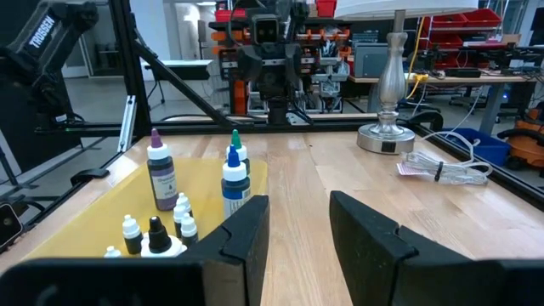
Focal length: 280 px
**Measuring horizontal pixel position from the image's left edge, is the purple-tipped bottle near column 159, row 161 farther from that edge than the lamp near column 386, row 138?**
no

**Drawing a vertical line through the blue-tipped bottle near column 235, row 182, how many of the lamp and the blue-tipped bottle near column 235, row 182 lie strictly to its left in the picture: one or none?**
none

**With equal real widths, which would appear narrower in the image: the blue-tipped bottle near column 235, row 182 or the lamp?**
the lamp

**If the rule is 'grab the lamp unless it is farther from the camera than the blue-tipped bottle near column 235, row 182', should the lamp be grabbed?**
no

